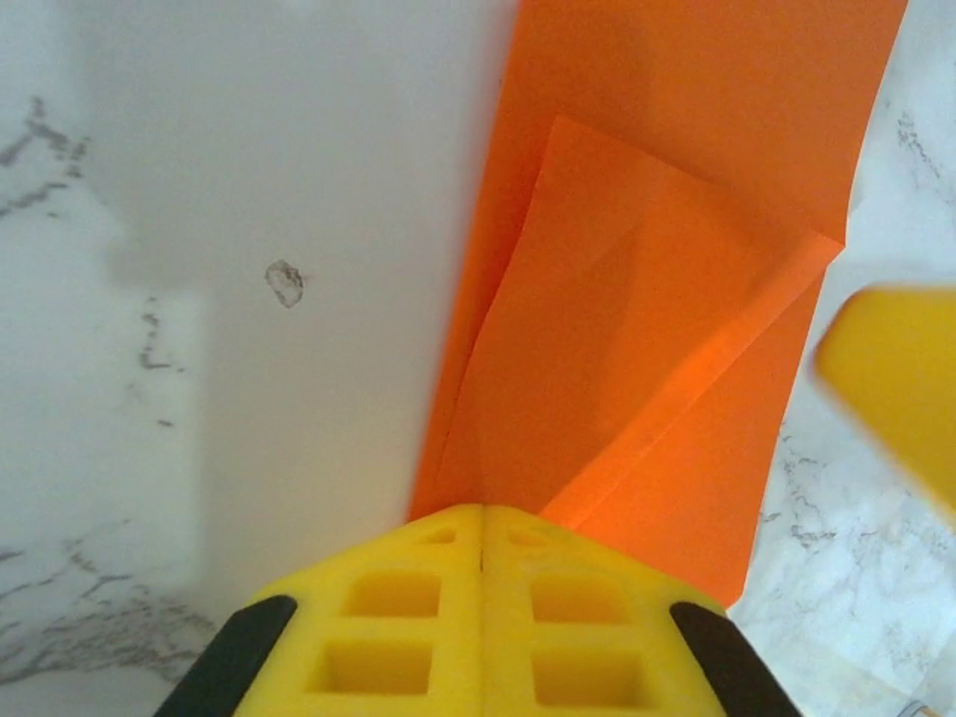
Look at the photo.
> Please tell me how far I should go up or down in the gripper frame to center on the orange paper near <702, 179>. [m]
up 0.050
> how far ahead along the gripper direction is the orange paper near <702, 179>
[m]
0.035
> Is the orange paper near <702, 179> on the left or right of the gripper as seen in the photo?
right
